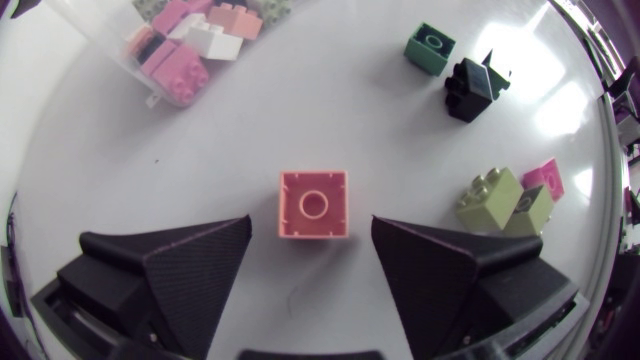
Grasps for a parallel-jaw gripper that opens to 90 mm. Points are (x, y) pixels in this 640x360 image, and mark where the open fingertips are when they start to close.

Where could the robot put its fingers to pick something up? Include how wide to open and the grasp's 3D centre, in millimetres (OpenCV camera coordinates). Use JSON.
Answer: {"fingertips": [[403, 34], [456, 64]], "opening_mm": 50, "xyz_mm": [96, -92, 147]}

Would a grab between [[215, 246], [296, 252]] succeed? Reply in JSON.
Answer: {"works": false, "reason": "finger_hits_object"}

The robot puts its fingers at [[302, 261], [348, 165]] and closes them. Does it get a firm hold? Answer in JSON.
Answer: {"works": true}

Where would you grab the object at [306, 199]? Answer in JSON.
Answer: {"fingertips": [[265, 206], [366, 207]]}

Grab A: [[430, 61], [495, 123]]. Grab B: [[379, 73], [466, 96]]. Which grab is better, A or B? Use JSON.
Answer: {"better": "A", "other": "finger_hits_object"}

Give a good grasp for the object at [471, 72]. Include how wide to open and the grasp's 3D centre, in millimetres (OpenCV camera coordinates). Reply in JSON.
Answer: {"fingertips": [[419, 82], [495, 108]], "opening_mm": 68, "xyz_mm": [107, -48, 130]}

